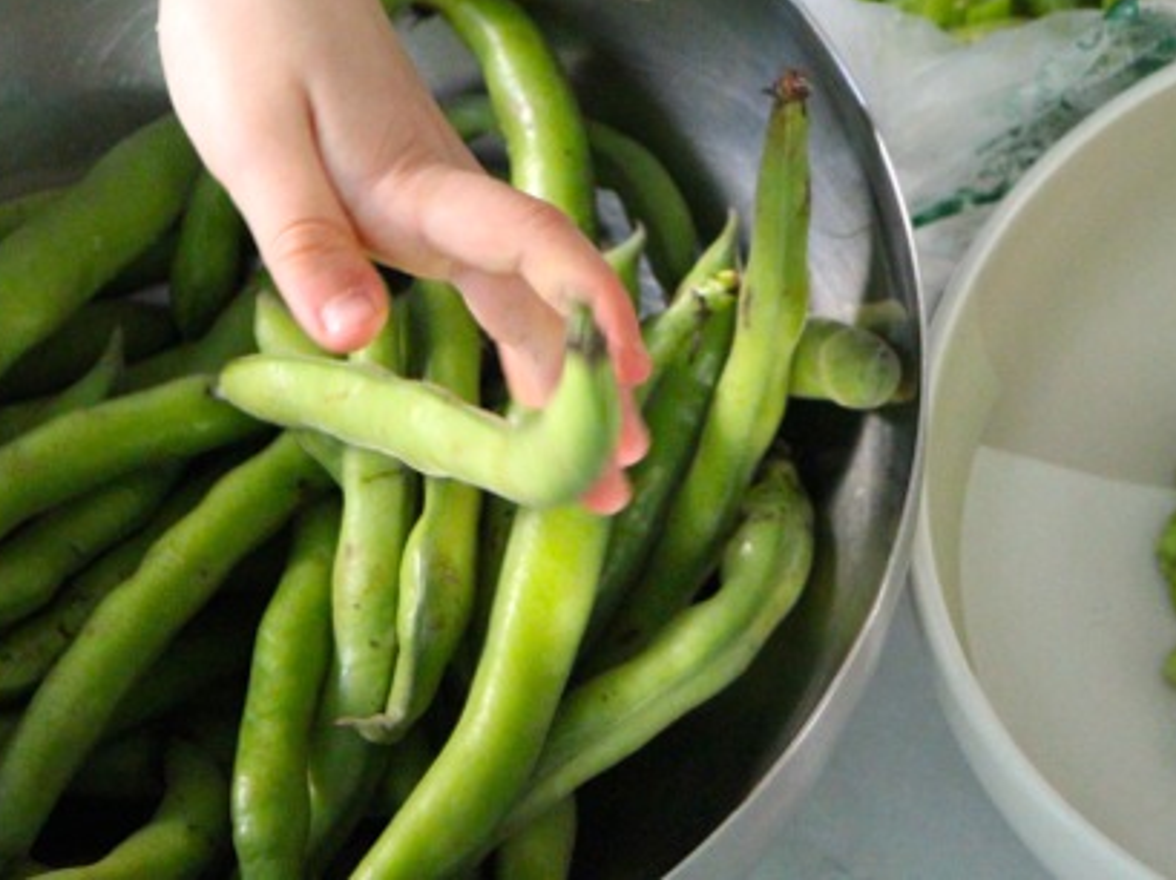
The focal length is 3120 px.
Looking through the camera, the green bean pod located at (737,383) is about 61 cm away.
